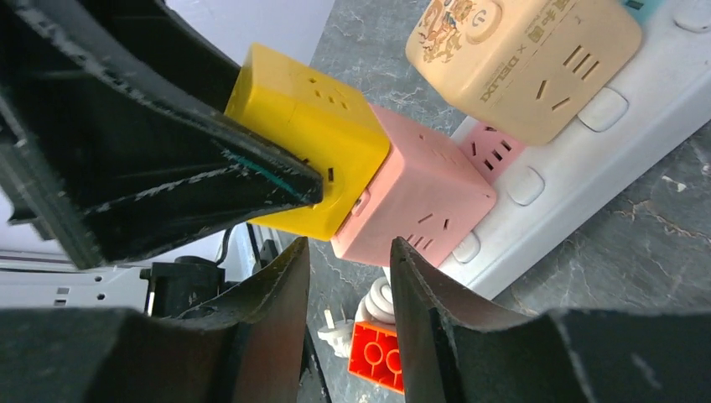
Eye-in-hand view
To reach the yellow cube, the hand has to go left.
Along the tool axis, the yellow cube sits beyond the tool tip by 2.7 centimetres.
